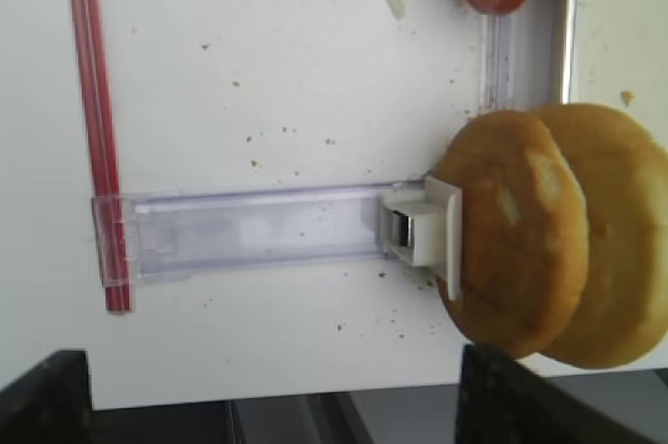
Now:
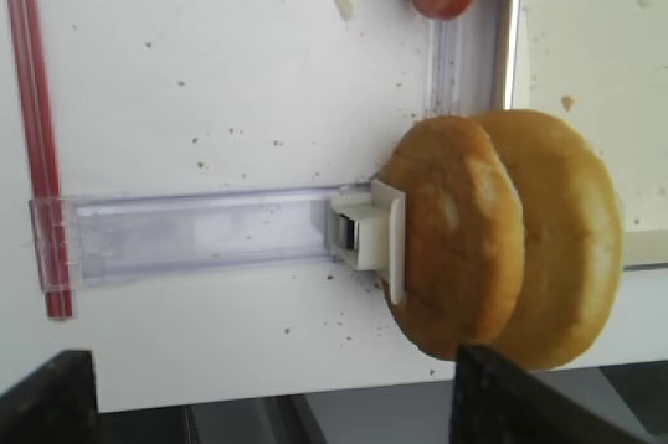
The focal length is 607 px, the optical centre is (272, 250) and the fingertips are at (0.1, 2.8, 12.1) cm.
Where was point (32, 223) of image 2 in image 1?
[94, 220]
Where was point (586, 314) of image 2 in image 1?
[654, 310]
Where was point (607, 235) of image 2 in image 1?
out of view
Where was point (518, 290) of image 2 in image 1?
[582, 286]
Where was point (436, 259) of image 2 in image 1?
[495, 255]
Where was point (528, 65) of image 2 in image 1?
[585, 60]
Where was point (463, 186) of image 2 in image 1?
[523, 180]
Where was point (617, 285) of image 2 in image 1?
out of view
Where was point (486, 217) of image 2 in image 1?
[547, 212]
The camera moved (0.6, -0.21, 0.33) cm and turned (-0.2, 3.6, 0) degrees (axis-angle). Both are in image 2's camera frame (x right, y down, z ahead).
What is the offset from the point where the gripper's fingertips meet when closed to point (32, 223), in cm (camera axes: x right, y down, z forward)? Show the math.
Same point in image 1: (94, 220)
Lens distortion: small, but there's too little parallax to triangulate reliably
Estimated depth ≈ 24.9 cm
Right of the camera = (x − centre x) × depth ÷ focal length = (32 − 272) × 24.9 ÷ 607 = -9.8 cm
Down from the camera = (y − centre y) × depth ÷ focal length = (223 − 250) × 24.9 ÷ 607 = -1.1 cm
Offset = (right, down, depth) − fingertips = (-9.8, -1.1, 24.9) − (0.1, 2.8, 12.1) = (-9.9, -3.9, 12.8) cm
Would closing now pinch that exact spot? no
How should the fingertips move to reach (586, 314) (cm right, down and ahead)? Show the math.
Same point in image 1: (654, 310)
Lens distortion: small, but there's too little parallax to triangulate reliably
Estimated depth ≈ 19.0 cm
Right of the camera = (x − centre x) × depth ÷ focal length = (586 − 272) × 19.0 ÷ 607 = 9.8 cm
Down from the camera = (y − centre y) × depth ÷ focal length = (314 − 250) × 19.0 ÷ 607 = 2.0 cm
Offset = (right, down, depth) − fingertips = (9.8, 2.0, 19.0) − (0.1, 2.8, 12.1) = (9.7, -0.8, 6.9) cm
Would closing now pinch that exact spot? no
